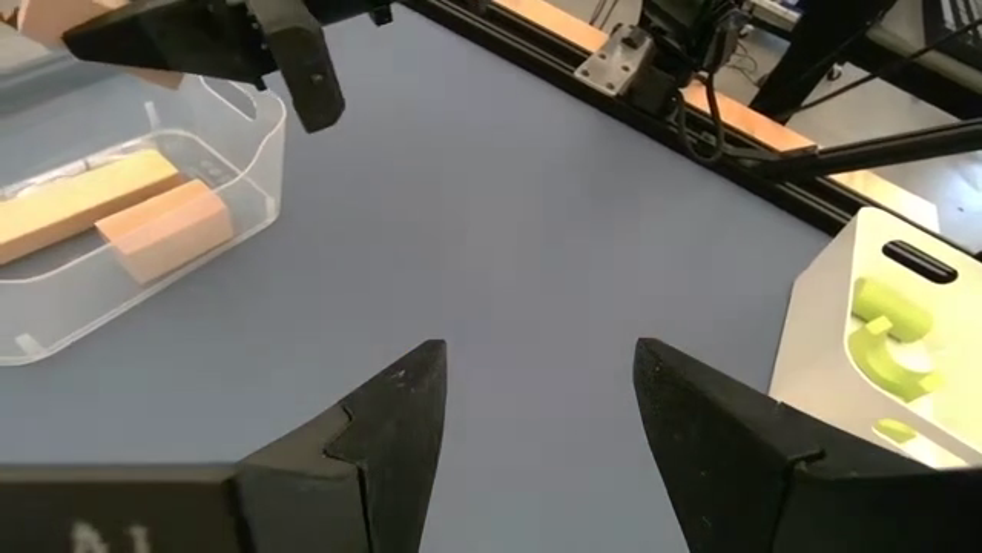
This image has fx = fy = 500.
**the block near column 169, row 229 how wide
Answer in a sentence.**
I'd put it at 4 cm.

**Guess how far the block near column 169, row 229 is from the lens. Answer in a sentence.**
The depth is 27 cm.

